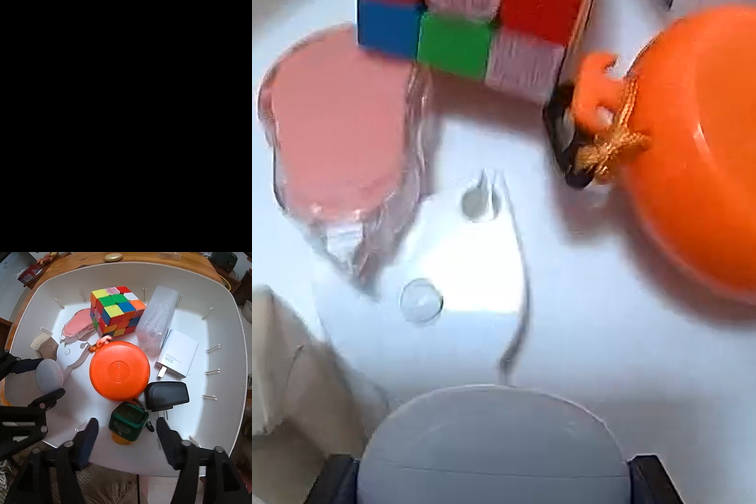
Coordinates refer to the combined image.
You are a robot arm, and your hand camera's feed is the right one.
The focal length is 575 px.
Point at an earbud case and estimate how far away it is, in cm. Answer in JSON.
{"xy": [492, 500], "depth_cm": 9.5}
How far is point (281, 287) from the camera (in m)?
0.156
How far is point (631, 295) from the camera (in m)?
0.150
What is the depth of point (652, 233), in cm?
12.4
